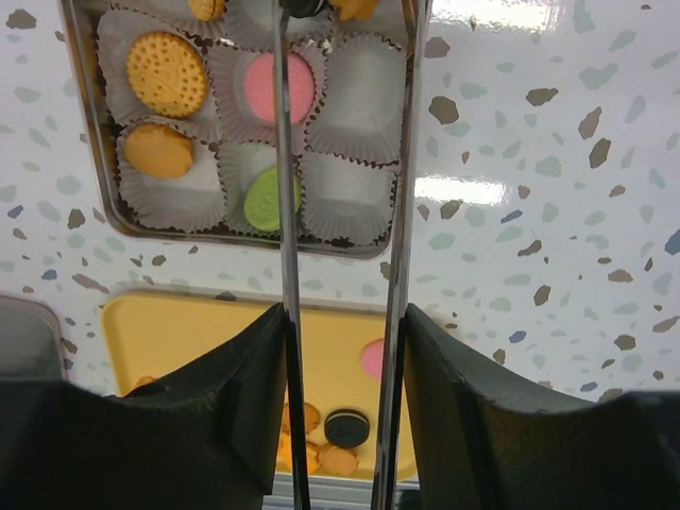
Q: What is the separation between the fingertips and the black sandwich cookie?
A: 29.9 cm.
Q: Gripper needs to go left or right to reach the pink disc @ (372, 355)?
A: Right.
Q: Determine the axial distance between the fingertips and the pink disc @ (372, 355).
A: 9.2 cm.
